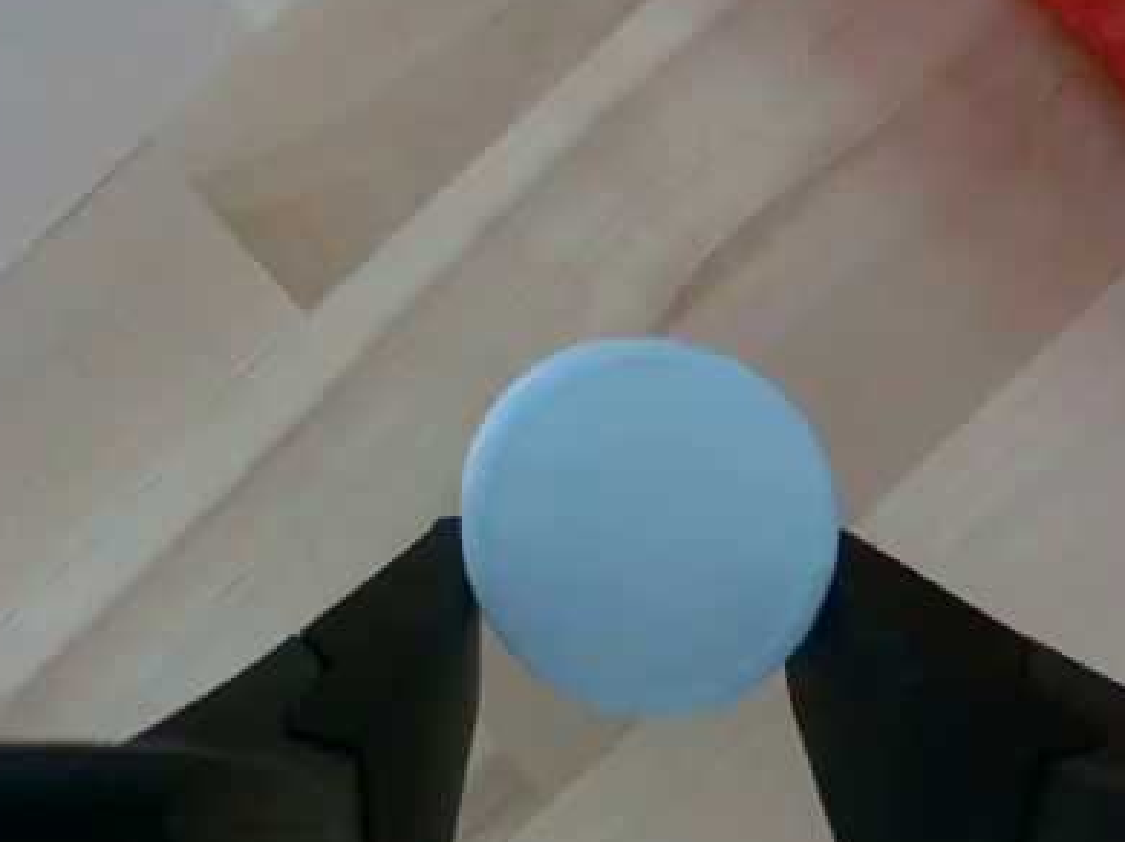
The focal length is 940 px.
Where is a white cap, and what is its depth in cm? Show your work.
Pixel: (653, 532)
Edge pixels: (462, 527), (837, 527)
Apparent size = 837 - 462 = 375 px
Physical size ≈ 3.4 cm
Depth = focal length · physical size / apparent size = 940 · 3.4 / 375 = 8.5 cm
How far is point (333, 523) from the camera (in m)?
0.16
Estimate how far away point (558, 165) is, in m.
0.17
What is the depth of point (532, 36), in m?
0.17
